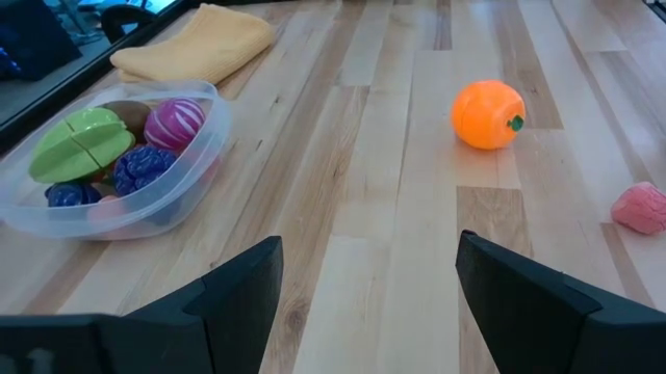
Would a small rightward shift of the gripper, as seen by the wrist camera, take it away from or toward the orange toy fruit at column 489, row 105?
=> Toward.
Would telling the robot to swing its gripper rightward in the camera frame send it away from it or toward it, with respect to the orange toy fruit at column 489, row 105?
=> Toward it.
